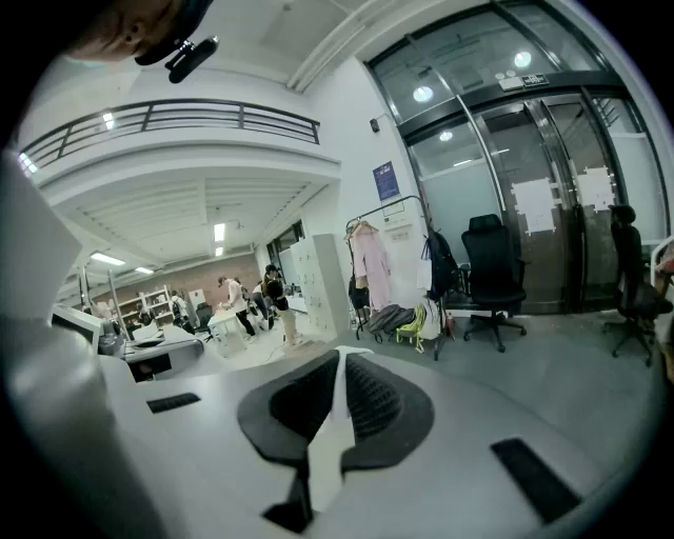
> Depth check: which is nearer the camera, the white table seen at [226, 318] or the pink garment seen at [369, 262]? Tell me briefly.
It looks like the pink garment is nearer.
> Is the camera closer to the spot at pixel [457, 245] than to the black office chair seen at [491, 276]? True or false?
False
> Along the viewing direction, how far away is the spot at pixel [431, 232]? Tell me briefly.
The camera is 4.2 feet from the spot at pixel [431, 232].
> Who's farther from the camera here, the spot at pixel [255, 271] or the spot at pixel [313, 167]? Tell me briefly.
It's the spot at pixel [255, 271].
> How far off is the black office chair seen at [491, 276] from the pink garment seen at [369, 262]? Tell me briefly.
4.4 feet or so.
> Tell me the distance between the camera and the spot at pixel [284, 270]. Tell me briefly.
About 16.8 feet.
